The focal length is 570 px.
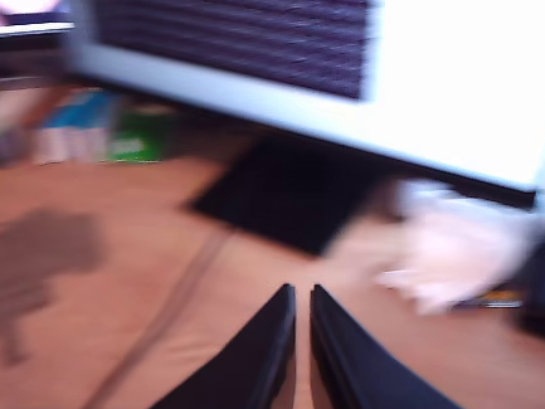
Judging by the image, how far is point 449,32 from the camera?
1.361 ft

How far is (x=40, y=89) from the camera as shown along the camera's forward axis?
2.703ft

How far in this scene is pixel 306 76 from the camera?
505 millimetres

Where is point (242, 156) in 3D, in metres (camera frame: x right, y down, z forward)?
(-0.038, -0.061, 0.727)

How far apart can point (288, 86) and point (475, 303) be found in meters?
0.260

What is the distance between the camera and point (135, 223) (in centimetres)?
65.9

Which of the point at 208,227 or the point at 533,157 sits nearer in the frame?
the point at 533,157

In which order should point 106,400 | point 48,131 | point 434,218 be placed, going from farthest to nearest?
point 48,131
point 434,218
point 106,400

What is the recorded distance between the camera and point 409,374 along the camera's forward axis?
91mm

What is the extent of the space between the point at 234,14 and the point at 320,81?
102 millimetres

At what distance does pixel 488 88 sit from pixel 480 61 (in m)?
0.022

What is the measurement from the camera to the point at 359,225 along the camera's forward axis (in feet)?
2.020

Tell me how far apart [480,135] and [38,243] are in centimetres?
48.0

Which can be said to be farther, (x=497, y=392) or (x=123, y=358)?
(x=123, y=358)

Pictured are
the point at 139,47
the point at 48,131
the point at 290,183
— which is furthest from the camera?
the point at 48,131

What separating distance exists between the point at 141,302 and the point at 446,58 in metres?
0.359

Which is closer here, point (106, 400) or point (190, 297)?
point (106, 400)

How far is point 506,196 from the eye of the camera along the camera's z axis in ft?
1.504

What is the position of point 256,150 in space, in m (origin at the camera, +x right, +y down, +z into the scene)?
(-0.021, -0.070, 0.733)

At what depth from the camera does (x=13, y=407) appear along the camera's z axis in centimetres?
49.3

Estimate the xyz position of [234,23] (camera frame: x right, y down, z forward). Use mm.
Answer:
(-35, -167, 522)

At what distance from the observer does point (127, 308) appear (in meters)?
0.562

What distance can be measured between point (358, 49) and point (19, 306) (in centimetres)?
40.8
